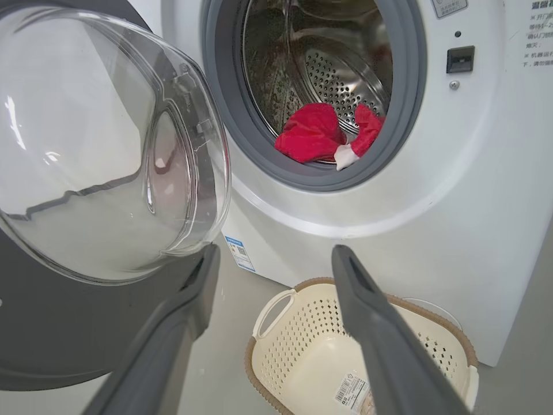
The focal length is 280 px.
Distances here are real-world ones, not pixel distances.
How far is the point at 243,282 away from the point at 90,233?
58.3cm

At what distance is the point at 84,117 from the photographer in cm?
23.4

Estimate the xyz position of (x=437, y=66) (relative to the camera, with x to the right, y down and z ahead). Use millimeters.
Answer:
(157, -138, 290)

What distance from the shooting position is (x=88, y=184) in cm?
23.1

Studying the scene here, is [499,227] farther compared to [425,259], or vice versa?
[425,259]

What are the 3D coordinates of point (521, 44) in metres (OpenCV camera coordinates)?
(0.193, -0.129, 0.230)

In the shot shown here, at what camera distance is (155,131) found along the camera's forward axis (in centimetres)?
29.1

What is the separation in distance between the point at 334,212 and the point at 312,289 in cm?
15.6

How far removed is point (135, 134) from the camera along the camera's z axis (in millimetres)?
271

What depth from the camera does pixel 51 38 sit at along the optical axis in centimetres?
22.6

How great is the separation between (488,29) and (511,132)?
91mm

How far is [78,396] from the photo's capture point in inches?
23.24

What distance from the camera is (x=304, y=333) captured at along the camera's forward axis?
1.788ft

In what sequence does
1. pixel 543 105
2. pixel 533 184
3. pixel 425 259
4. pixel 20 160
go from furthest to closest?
pixel 425 259, pixel 533 184, pixel 543 105, pixel 20 160

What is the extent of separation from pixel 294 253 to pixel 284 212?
0.308 ft

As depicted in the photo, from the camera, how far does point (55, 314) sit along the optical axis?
0.22 m

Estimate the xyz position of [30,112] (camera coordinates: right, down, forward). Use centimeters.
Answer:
(-18.5, -7.2, 20.5)

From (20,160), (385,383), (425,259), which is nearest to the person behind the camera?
(385,383)

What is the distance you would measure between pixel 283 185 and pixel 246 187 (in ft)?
0.32

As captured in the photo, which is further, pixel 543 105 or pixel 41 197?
pixel 543 105

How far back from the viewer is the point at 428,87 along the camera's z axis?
30.5cm

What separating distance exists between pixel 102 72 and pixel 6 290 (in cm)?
19.7

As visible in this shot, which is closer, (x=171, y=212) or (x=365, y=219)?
(x=171, y=212)
